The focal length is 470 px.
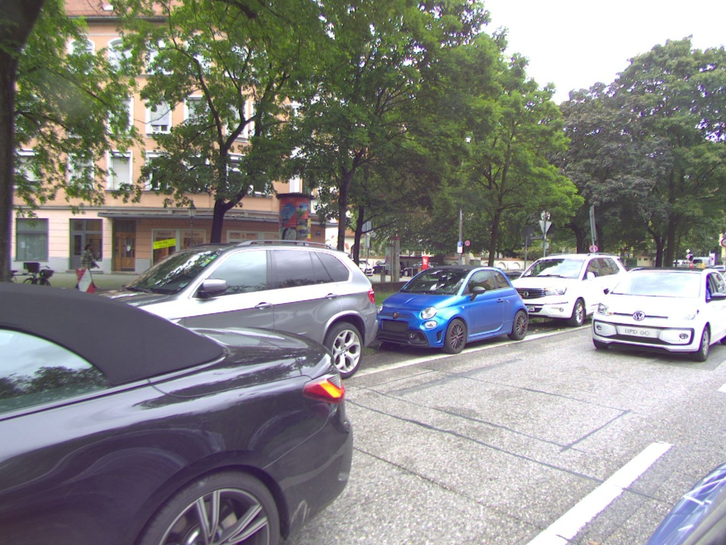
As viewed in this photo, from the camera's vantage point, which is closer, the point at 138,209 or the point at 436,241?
the point at 138,209

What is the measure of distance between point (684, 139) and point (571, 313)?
32.7 meters

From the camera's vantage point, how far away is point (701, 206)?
103 ft

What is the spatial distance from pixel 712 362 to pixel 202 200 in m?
26.7

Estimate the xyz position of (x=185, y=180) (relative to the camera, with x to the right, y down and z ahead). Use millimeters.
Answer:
(-8071, -4018, 20571)

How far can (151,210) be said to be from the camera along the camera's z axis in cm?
2841

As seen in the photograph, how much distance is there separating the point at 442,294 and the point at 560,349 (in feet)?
7.56

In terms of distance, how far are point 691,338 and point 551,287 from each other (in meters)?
4.27

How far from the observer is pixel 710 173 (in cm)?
3202

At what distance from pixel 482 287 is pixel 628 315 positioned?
2.38 meters

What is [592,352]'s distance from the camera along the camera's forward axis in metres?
8.28

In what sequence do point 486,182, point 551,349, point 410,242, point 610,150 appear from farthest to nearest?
point 410,242, point 610,150, point 486,182, point 551,349

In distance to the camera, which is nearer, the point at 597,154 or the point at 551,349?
the point at 551,349

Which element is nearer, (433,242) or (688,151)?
(688,151)

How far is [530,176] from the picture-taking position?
18.7 m

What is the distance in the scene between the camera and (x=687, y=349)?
7.77 metres

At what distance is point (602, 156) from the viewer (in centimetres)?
3135

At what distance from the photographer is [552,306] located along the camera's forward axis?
11.8 m

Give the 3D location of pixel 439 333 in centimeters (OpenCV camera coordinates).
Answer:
(125, 97, 789)

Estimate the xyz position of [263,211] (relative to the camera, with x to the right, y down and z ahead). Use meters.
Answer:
(-6.60, -3.89, 30.32)

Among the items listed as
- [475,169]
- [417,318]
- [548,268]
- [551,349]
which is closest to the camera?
[417,318]

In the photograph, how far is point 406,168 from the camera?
17.1m

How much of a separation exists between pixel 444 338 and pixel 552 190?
15.1 meters
